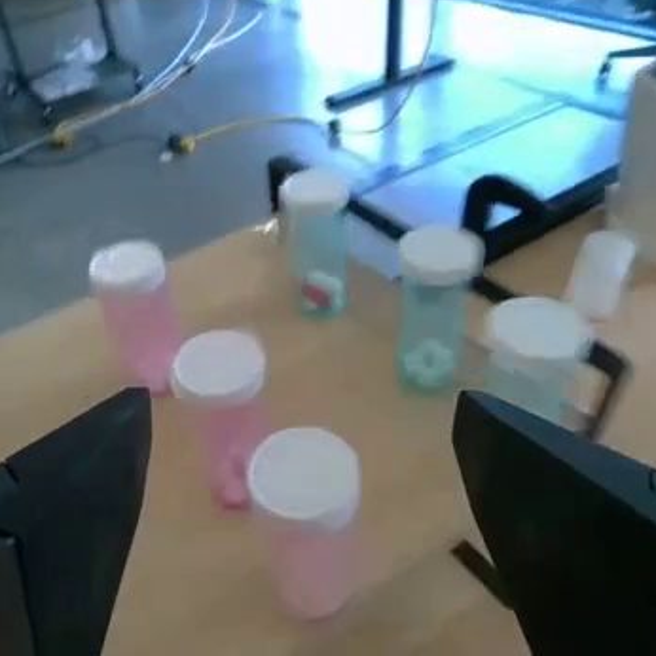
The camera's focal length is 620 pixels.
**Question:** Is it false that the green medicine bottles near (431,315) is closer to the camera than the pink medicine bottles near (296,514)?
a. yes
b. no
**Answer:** a

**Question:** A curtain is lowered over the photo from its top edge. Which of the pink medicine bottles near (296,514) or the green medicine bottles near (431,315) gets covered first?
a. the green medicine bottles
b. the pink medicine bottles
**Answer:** a

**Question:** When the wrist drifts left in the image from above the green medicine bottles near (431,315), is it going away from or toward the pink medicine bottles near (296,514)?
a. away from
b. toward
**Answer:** b

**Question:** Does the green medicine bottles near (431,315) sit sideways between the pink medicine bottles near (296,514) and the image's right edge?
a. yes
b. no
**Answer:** a

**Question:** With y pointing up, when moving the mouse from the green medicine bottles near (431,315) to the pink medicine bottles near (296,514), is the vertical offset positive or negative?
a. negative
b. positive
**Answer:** a

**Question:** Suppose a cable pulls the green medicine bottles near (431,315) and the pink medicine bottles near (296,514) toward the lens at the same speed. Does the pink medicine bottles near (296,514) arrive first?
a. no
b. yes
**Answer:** b

